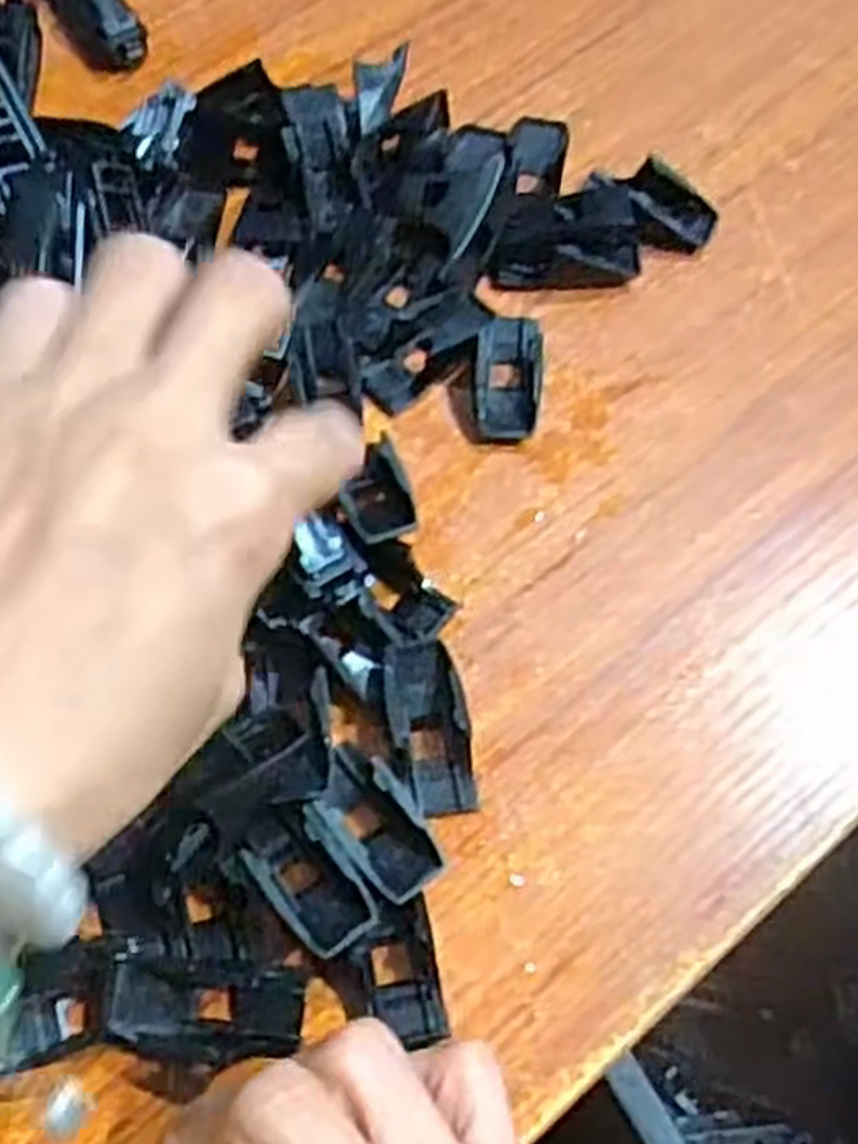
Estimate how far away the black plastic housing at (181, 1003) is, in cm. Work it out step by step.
Edge pixels: (103, 1002), (303, 1019)
Physical span ≈ 4.2 cm
Apparent span = √((303 - 103)² + (1019 - 1002)²) = 201 px
Focal length ≈ 1140 px
Distance from the camera = focal length · physical span / apparent span = 1140 · 4.2 / 201 = 23.8 cm
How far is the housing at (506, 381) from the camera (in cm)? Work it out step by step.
Edge pixels: (513, 317), (502, 444)
Physical span ≈ 3.6 cm
Apparent span = √((513 - 502)² + (444 - 317)²) = 127 px
Distance from the camera = focal length · physical span / apparent span = 1140 · 3.6 / 127 = 32.3 cm
